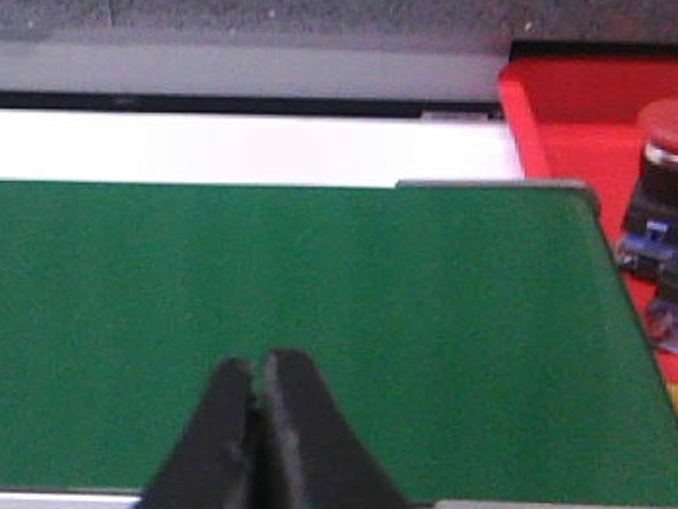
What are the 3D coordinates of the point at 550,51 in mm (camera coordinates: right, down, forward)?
(118, -113, 539)

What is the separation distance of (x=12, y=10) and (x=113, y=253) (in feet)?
0.768

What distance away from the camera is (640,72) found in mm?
538

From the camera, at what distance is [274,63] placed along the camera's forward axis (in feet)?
1.793

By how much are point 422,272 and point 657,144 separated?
134mm

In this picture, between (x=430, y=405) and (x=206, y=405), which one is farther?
(x=430, y=405)

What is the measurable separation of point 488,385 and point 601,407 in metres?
0.032

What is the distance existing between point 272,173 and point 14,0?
0.171 m

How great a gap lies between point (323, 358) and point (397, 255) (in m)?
0.059

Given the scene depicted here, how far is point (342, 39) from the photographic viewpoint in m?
0.533

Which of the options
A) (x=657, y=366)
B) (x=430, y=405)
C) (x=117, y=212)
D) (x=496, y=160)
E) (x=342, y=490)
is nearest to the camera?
(x=342, y=490)

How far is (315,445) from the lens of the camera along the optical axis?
0.093 metres

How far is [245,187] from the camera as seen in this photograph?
1.240 feet

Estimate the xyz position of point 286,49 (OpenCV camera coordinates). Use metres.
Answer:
(-0.030, -0.117, 0.540)

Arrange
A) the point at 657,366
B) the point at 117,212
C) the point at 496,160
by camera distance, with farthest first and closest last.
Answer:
the point at 496,160, the point at 117,212, the point at 657,366

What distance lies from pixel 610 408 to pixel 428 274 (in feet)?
0.248

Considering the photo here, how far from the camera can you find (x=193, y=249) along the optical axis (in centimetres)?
34.6

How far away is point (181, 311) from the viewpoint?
321mm

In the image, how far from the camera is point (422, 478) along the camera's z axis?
0.272 meters

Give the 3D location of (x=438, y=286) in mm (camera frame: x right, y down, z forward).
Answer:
(34, 11, 336)

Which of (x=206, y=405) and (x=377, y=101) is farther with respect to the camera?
(x=377, y=101)

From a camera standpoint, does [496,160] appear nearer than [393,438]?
No

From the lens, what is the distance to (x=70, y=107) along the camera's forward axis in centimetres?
56.9
